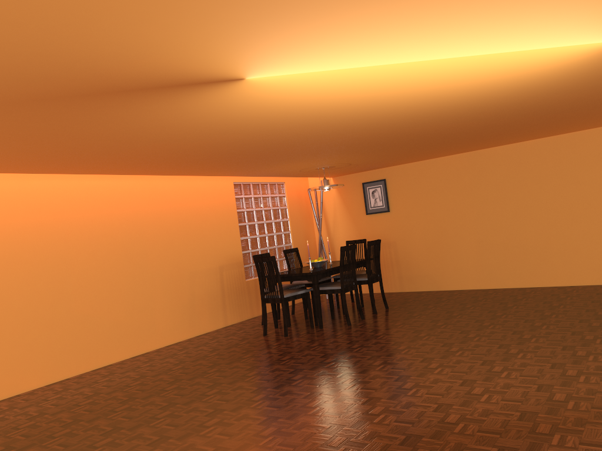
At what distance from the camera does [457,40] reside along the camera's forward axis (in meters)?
2.13

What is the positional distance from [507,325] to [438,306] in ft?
4.17

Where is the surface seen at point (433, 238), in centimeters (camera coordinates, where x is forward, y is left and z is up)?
(680, -173, -17)

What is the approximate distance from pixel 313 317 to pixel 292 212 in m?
1.93

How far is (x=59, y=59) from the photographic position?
1.79m

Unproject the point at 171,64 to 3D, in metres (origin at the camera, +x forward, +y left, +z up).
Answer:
(1.99, 0.49, 0.61)

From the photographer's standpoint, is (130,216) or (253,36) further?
(130,216)

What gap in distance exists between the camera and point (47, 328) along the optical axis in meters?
4.41

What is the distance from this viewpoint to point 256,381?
368cm

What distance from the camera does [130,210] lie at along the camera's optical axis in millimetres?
5217

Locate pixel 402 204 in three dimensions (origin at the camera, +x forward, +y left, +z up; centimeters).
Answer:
(702, -137, 29)

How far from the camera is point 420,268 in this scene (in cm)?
694

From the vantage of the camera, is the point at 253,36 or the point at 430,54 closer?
the point at 253,36

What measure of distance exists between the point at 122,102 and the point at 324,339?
305 cm

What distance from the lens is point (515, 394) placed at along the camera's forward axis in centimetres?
280

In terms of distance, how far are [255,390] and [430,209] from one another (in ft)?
13.4

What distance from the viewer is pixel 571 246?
5.88 metres

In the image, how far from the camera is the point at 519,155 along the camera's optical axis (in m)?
6.13

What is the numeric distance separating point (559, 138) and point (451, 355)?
11.2 feet

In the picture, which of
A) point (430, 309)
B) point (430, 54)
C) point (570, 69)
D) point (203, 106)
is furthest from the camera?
point (430, 309)

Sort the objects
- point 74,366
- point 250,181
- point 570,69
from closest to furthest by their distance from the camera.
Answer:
point 570,69 → point 74,366 → point 250,181

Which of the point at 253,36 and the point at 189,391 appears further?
the point at 189,391

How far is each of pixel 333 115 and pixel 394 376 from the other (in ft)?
5.67
